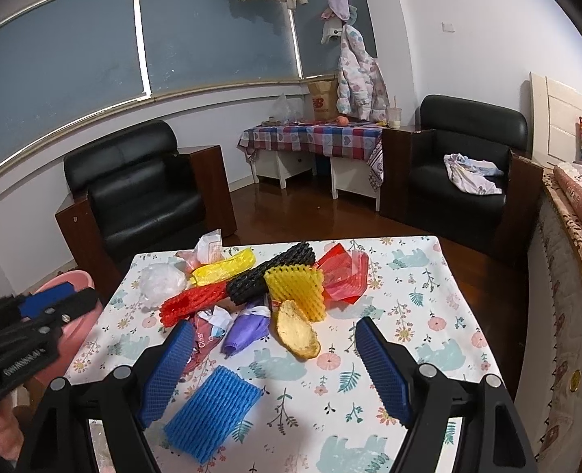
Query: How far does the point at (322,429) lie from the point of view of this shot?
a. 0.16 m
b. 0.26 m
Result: a. 0.16 m
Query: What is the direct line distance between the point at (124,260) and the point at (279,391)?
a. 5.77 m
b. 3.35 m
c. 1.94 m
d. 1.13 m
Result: d. 1.13 m
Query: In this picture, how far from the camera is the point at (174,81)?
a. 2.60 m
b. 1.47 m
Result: b. 1.47 m
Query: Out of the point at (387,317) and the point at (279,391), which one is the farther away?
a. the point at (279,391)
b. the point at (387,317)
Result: b. the point at (387,317)
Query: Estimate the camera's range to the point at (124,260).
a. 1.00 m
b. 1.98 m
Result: a. 1.00 m
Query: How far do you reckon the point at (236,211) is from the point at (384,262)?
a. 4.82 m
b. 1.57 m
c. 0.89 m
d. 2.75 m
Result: b. 1.57 m
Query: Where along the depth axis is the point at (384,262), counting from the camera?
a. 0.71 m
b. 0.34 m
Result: b. 0.34 m
